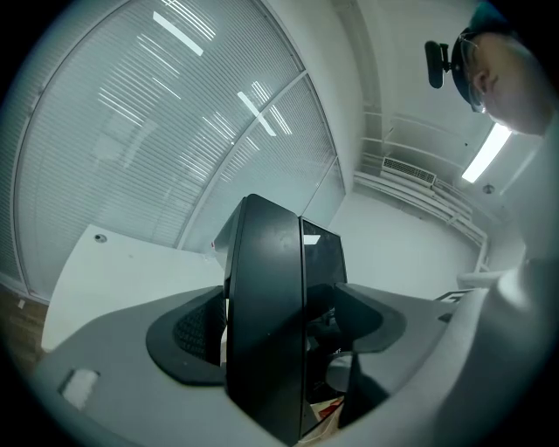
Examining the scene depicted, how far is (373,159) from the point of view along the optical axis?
210.6 cm

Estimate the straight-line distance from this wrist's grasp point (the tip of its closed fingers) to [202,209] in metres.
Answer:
0.83

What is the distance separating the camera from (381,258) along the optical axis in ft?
6.12

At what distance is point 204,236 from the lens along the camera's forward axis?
0.84m

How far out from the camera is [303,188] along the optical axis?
140.0 cm

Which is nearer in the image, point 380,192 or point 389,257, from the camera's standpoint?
point 389,257

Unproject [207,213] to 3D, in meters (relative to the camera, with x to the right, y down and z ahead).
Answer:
(-0.476, -0.063, 0.793)

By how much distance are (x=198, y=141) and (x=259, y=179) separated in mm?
495

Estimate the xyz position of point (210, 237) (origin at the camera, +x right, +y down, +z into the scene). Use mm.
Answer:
(-497, 100, 876)

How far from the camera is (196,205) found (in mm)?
692

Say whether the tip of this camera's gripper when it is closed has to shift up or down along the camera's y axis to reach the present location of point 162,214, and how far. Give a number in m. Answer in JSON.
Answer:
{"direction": "up", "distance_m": 0.103}

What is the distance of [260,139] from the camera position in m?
0.82

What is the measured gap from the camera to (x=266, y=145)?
2.872 ft

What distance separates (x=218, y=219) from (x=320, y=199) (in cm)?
138.9

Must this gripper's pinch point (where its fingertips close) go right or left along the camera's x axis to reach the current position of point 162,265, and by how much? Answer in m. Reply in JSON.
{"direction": "left", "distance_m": 0.601}

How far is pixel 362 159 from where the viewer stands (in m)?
2.29

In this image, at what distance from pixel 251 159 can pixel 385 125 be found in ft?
7.49

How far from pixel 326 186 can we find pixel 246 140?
131.1cm

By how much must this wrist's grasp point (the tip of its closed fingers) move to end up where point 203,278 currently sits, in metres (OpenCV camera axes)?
(-0.460, 0.273, 0.572)

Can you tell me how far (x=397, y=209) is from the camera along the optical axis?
6.775 feet

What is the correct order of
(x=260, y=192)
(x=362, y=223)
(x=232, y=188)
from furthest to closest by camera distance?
(x=362, y=223), (x=260, y=192), (x=232, y=188)

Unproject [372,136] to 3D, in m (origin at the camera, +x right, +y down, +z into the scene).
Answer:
(1.725, -1.625, 1.910)

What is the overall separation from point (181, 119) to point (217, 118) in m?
0.20

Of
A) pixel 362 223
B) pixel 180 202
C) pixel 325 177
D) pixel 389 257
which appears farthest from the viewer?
pixel 362 223

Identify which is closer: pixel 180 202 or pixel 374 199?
pixel 180 202

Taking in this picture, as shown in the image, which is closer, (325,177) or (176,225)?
(176,225)

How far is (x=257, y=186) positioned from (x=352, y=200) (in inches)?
89.21
